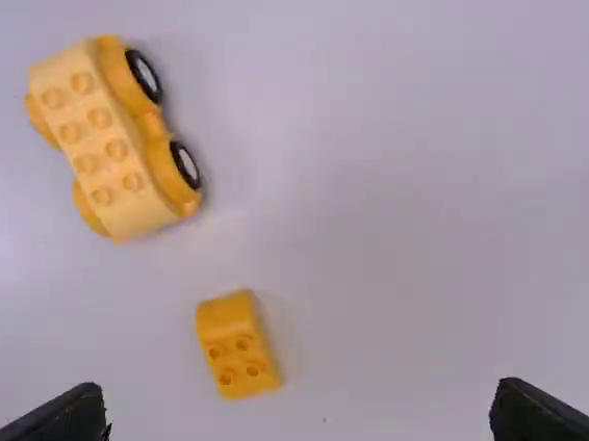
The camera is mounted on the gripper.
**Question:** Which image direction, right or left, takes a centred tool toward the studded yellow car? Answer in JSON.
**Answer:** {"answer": "left"}

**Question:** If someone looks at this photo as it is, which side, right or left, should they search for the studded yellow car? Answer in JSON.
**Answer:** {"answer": "left"}

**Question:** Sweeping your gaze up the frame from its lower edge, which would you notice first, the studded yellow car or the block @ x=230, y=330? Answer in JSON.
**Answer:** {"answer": "the block"}

